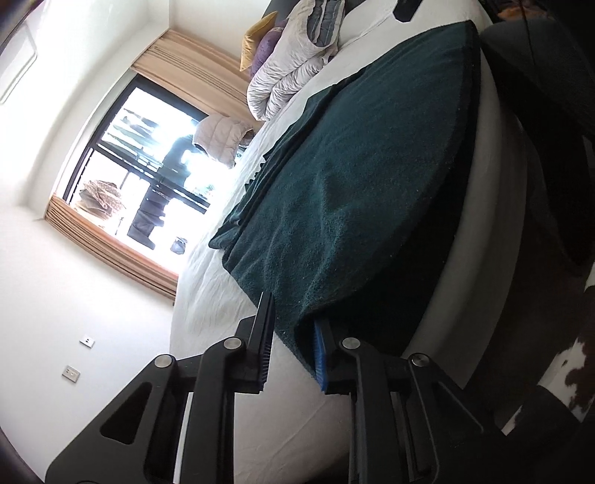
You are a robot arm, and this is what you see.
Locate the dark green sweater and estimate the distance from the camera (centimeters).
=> (353, 179), 20.4 cm
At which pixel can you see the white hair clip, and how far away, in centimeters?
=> I can't spot any white hair clip.
